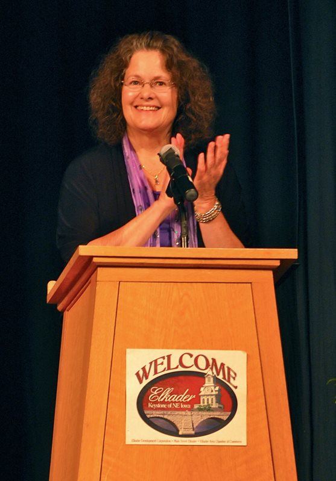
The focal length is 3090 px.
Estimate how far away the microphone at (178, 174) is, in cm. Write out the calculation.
Edges: (165, 145), (192, 202)
True size across the line of sight ~ 14.9 cm
Size in the image = sqrt((192 - 165)**2 + (202 - 145)**2) = 63 px
Distance from the camera = focal length * true size / size in the image = 3090 * 14.9 / 63 = 730.8 cm
